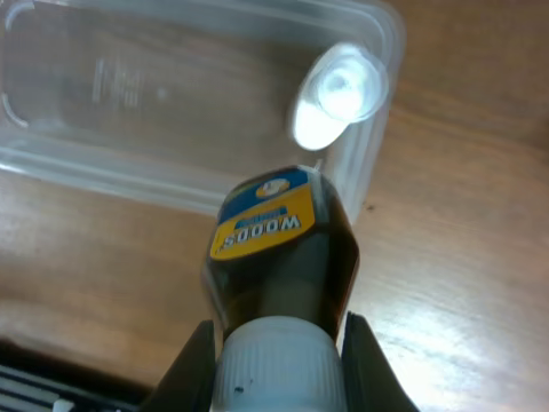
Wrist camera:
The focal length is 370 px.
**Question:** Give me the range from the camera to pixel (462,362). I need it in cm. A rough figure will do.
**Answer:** About 35 cm.

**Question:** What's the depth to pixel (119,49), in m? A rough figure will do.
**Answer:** About 0.31 m.

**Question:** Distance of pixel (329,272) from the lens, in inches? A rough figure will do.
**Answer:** About 4 in.

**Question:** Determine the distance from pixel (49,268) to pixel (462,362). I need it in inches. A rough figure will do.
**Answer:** About 16 in.

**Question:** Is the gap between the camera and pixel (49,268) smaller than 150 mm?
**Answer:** Nope.

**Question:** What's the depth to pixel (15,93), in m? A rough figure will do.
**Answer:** About 0.32 m.

